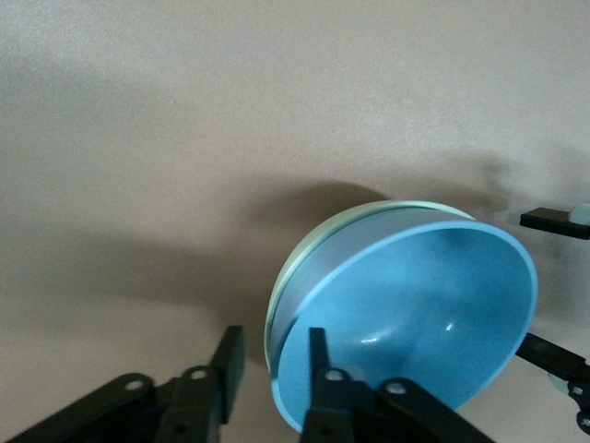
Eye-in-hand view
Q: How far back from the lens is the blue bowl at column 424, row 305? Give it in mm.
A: Roughly 218 millimetres
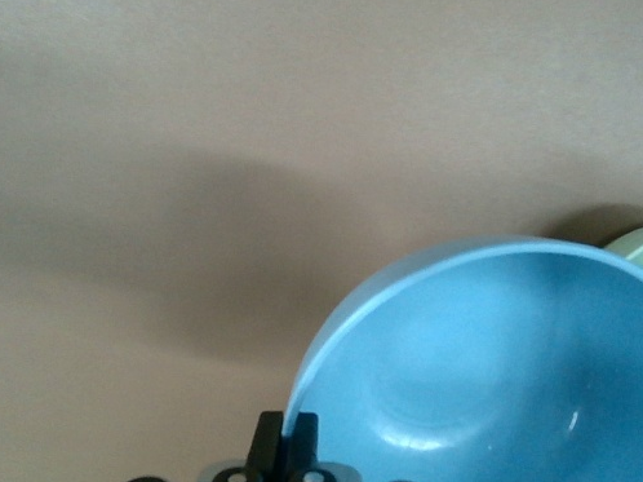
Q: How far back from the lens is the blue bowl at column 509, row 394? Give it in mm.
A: Roughly 203 millimetres
